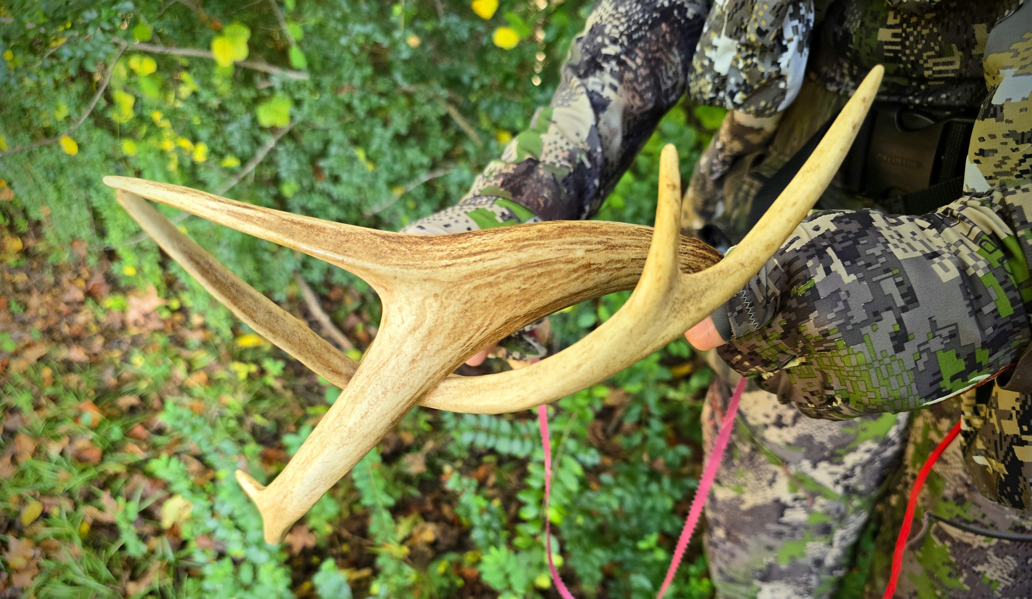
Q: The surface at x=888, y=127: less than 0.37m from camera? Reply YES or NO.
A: NO.
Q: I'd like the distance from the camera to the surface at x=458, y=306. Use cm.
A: 33.2cm.
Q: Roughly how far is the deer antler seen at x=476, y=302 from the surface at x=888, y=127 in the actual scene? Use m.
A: 0.381m.
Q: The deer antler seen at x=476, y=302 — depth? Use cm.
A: 33.3cm.
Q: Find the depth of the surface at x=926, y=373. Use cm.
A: 33.5cm.
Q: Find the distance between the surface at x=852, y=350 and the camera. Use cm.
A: 33.5cm.
